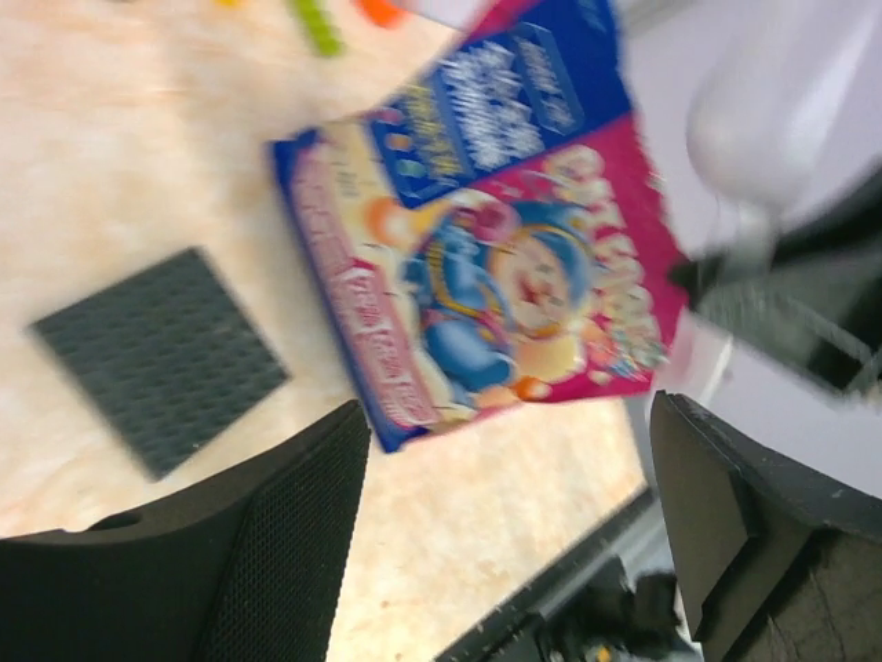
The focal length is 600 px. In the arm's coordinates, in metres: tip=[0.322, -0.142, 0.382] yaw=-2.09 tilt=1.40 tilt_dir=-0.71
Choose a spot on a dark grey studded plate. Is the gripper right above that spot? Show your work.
Dark grey studded plate: at (156, 344)
Where the gripper would land: (78, 529)
Offset right in the picture ≈ 0.009 m
Offset up in the picture ≈ 0.126 m
Picture right, in the arm's axes = (cos(yaw), sin(yaw)) = (cos(-2.09), sin(-2.09)) = (-0.496, -0.868)
Picture up, in the arm's axes = (-sin(yaw), cos(yaw)) = (0.868, -0.496)
Move = offset right × picture right + offset up × picture up = 0.009 × (-0.496, -0.868) + 0.126 × (0.868, -0.496) = (0.105, -0.070) m
Goal = tip + move = (0.322, -0.142) + (0.105, -0.070) = (0.427, -0.212) m
Length of the move = √(0.105² + (-0.070)²) = 0.126 m
Lined up (within 0.02 m)? 0.126 ≥ 0.02, so no
